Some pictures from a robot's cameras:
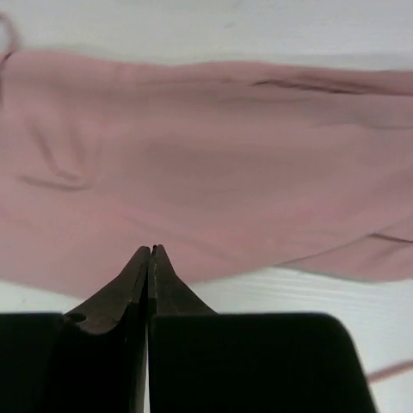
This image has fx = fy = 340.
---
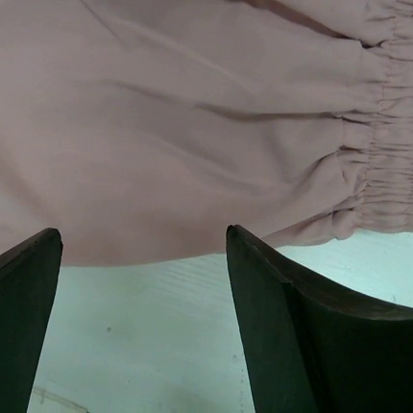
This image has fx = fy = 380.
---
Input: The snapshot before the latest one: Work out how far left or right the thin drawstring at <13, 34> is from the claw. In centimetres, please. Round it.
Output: 15 cm to the left
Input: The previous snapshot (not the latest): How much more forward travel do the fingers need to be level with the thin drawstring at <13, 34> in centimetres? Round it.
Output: 28 cm
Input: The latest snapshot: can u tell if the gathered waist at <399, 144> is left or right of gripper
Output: right
